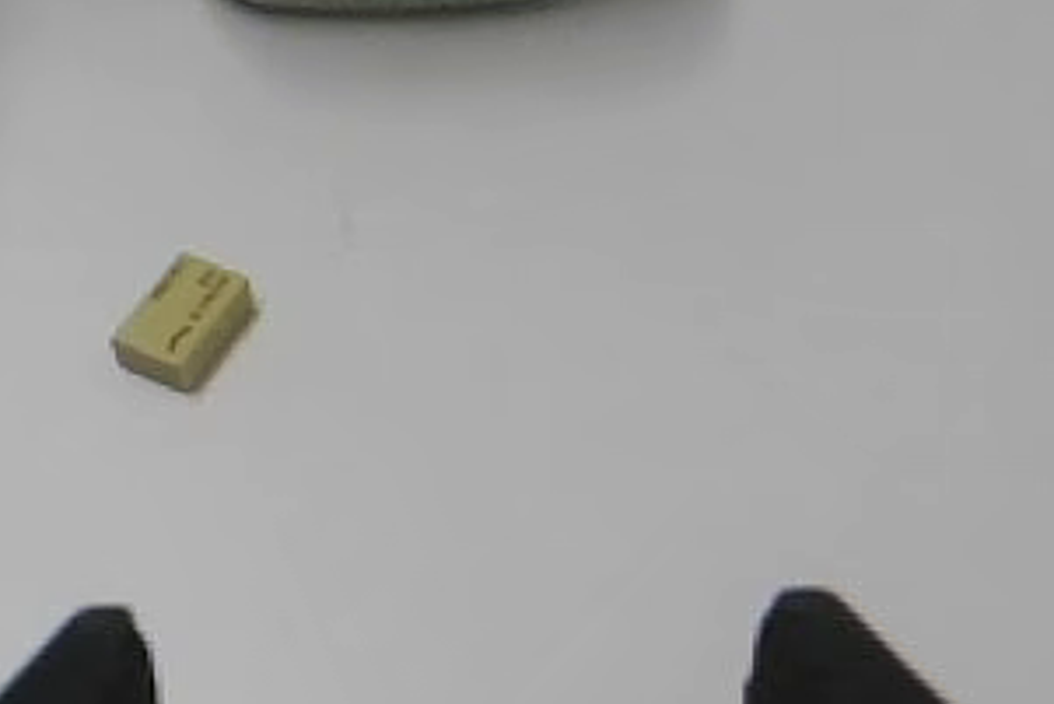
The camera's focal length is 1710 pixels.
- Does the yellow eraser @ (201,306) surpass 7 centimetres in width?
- no
